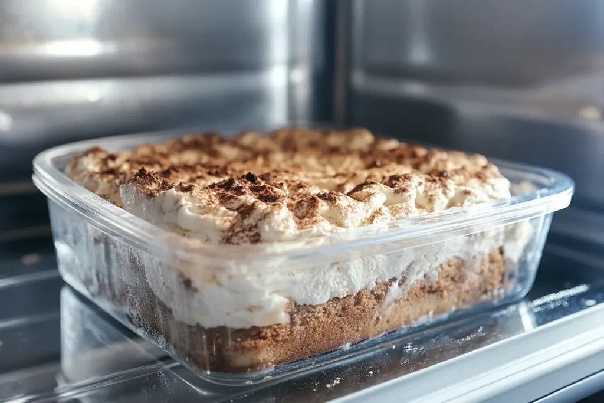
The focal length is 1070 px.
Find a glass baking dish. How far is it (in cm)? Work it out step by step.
Location: (283, 272)
Endpoints: (62, 276), (537, 265)
Apparent span = sqrt((537 - 62)**2 + (276 - 265)**2) = 475 px
Actual span ~ 21.1 cm
Depth = focal length * actual span / apparent span = 1070 * 21.1 / 475 = 47.5 cm
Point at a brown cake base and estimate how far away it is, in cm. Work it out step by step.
Location: (326, 318)
Endpoints: (135, 324), (510, 284)
Apparent span = sqrt((510 - 135)**2 + (324 - 284)**2) = 377 px
Actual span ~ 16.6 cm
Depth = focal length * actual span / apparent span = 1070 * 16.6 / 377 = 47.1 cm
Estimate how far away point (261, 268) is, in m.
0.43
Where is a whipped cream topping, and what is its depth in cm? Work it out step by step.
Location: (284, 183)
Endpoints: (78, 183), (507, 183)
Apparent span = 507 - 78 = 429 px
Actual span ~ 21.1 cm
Depth = focal length * actual span / apparent span = 1070 * 21.1 / 429 = 52.6 cm
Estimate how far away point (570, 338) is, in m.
0.49
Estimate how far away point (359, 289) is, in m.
0.47
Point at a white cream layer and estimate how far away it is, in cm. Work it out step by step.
Location: (313, 281)
Endpoints: (166, 302), (528, 239)
Apparent span = sqrt((528 - 166)**2 + (302 - 239)**2) = 367 px
Actual span ~ 15.5 cm
Depth = focal length * actual span / apparent span = 1070 * 15.5 / 367 = 45.2 cm
